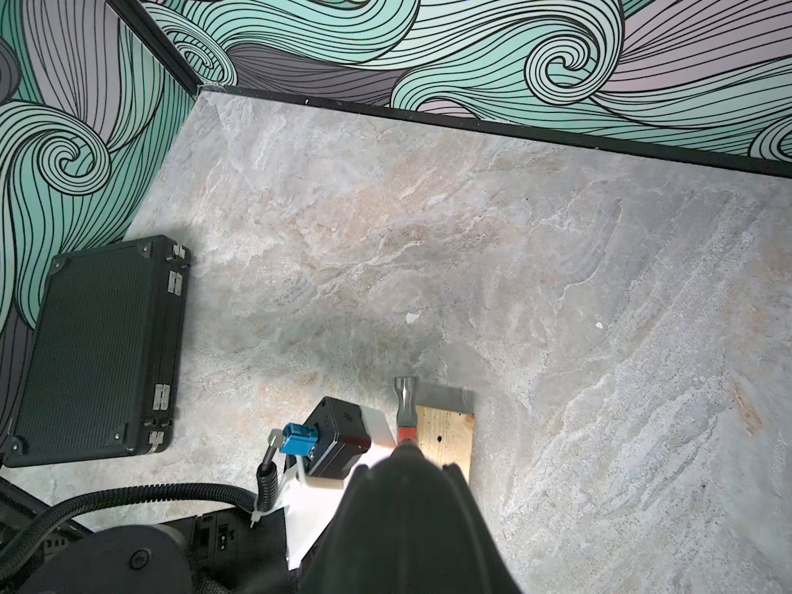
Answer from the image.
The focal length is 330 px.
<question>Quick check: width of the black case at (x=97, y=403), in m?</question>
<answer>0.218 m</answer>
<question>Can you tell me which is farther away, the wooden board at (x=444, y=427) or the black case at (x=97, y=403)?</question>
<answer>the black case</answer>
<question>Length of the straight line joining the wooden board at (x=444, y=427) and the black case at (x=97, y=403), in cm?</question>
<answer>47.1 cm</answer>
